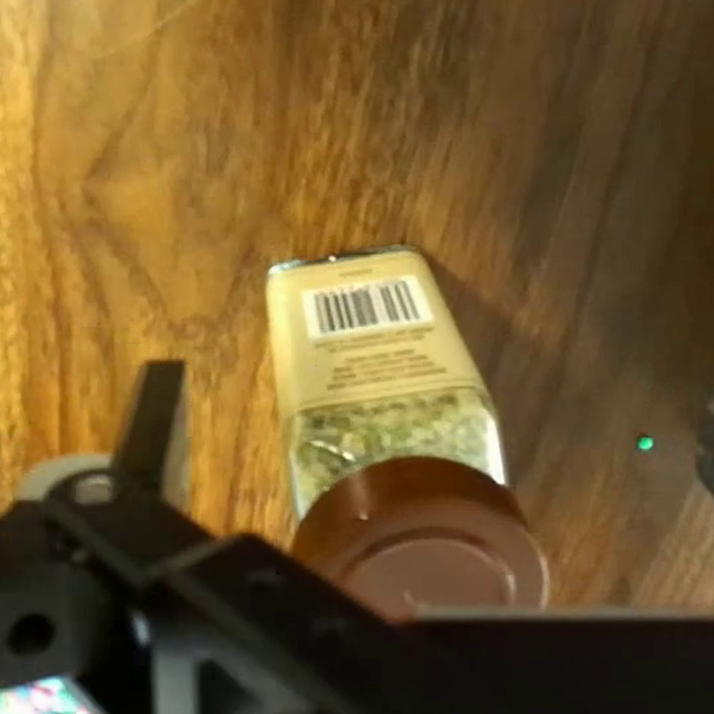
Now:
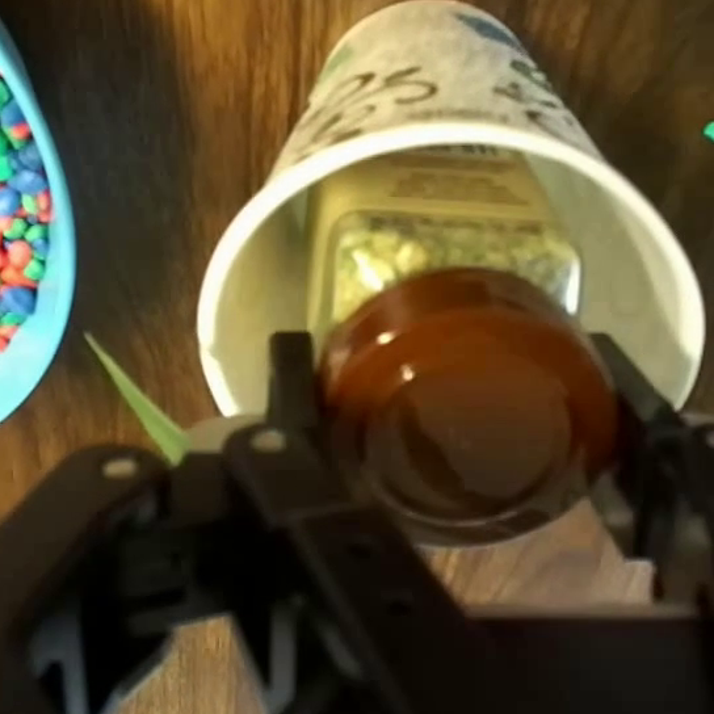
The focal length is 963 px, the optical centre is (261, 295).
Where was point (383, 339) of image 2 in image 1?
moved
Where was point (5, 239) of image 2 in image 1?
out of view
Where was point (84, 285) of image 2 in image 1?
out of view
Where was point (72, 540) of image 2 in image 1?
on the gripper
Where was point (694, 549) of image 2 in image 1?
on the gripper
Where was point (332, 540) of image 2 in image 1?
on the gripper
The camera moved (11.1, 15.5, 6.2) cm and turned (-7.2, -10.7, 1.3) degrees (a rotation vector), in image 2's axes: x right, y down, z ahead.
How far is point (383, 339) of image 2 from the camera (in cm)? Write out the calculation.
In image 1: it moved, so can't triangulate
Estimated depth ≈ 13.7 cm
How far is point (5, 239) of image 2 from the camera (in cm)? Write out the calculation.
In image 1: out of view, so can't triangulate
Estimated depth ≈ 25.2 cm
